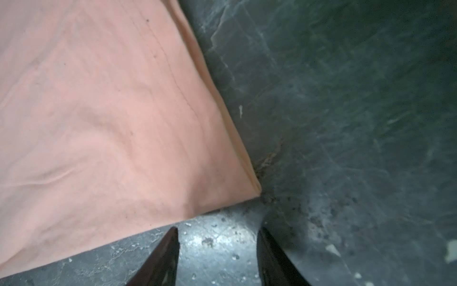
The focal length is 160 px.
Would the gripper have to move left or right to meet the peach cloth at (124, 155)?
It's left for the peach cloth at (124, 155).
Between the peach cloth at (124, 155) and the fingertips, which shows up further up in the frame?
In the frame, the peach cloth at (124, 155) appears further up.
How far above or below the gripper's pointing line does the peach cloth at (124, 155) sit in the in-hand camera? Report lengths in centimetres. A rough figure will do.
Jog 3 centimeters up.
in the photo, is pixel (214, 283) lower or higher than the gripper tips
Pixel (214, 283) is lower in the photo.
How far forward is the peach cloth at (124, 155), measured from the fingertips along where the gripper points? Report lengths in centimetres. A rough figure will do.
4 centimeters along the approach axis.
